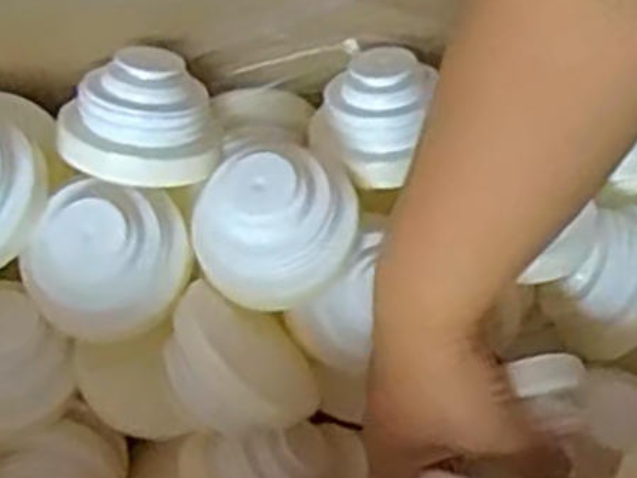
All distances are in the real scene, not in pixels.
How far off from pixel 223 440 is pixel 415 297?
0.526 feet

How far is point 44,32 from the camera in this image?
515 millimetres

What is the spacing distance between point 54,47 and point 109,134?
0.052 meters

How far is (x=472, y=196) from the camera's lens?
410 millimetres

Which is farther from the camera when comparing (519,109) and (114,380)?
(114,380)

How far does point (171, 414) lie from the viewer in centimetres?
56.5

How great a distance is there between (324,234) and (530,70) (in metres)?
0.173

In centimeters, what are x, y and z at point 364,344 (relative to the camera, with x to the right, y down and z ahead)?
(2.3, 5.5, 55.9)

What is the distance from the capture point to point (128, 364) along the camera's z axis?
0.556 m

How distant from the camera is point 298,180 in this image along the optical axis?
1.736ft

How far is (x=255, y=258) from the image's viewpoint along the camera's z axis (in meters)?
0.520

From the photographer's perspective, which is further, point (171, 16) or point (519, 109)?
point (171, 16)

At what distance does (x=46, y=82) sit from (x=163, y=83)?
77mm

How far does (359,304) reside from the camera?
1.813 ft

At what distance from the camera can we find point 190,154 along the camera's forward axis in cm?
54.2

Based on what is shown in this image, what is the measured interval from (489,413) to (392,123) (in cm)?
16.6

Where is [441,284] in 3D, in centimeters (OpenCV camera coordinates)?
(4.9, 1.8, 43.4)

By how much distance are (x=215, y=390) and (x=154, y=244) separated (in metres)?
0.078

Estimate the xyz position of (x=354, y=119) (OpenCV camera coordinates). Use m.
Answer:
(0.019, -0.063, 0.567)

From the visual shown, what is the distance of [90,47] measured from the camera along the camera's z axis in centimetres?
54.9

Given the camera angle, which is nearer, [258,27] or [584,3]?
[584,3]
